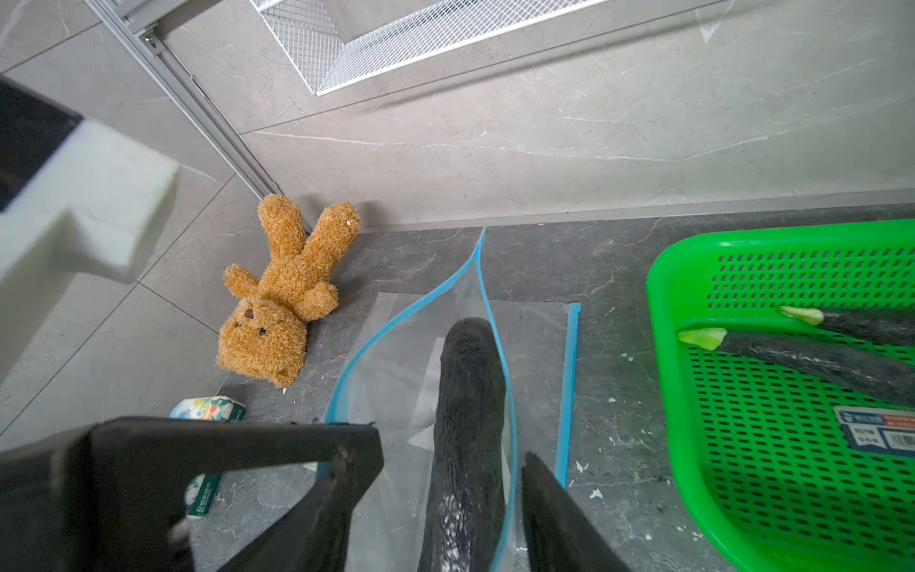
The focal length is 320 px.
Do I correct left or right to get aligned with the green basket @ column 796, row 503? right
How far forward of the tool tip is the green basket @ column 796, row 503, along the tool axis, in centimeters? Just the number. 9.8
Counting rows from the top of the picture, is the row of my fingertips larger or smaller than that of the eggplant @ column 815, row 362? larger
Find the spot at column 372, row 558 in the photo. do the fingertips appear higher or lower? higher
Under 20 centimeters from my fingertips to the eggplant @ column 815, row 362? no
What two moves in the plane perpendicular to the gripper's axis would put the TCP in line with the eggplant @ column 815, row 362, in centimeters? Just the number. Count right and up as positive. 32.8, -9.3
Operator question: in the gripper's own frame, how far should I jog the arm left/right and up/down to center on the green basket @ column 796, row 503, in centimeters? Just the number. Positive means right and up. 28.6, -17.3
